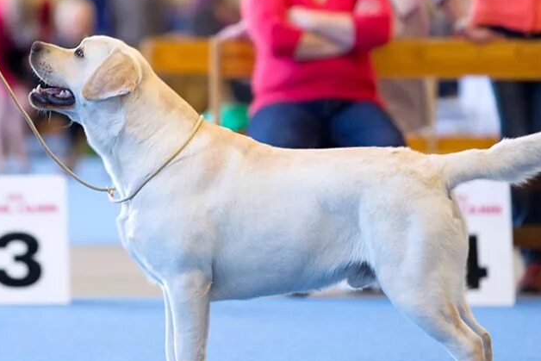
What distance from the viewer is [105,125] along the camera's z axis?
696 cm

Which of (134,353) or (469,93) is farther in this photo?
(469,93)

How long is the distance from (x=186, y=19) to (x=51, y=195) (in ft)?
75.8

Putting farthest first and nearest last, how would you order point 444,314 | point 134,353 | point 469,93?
point 469,93 → point 134,353 → point 444,314

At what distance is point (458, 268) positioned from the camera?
21.6 ft

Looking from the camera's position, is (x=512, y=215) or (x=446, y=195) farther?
(x=512, y=215)

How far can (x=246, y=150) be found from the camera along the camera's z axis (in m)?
6.99

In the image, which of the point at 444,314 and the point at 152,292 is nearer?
the point at 444,314

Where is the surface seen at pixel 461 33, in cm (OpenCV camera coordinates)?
(95, -73, 1252)

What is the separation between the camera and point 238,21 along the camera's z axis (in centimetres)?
3359

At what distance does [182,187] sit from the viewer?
679 cm

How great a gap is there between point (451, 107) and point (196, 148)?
16.1 metres

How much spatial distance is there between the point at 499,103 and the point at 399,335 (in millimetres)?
3070

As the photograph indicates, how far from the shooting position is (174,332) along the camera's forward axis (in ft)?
22.2

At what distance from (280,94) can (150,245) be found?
4.92 metres

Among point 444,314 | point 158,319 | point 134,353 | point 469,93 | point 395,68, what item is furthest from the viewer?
point 469,93

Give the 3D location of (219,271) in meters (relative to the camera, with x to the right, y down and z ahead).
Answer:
(-0.14, 0.25, 6.80)

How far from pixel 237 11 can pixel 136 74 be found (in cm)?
2724

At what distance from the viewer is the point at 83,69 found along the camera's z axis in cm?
686

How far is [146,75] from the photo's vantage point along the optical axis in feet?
23.1

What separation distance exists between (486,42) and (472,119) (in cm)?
951

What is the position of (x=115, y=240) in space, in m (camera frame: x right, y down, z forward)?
(-0.99, 0.39, 16.11)

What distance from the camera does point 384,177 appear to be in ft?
21.8
